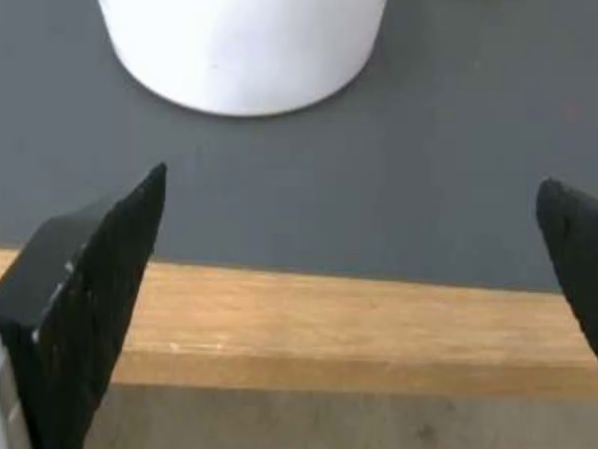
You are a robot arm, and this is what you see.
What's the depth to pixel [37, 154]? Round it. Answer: Around 0.27 m.
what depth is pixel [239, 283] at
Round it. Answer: Estimated at 0.23 m.
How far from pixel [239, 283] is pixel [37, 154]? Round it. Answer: Close to 0.13 m.
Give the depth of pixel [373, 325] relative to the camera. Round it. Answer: Depth: 0.22 m.
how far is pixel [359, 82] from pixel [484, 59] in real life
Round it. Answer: Somewhere around 0.10 m.
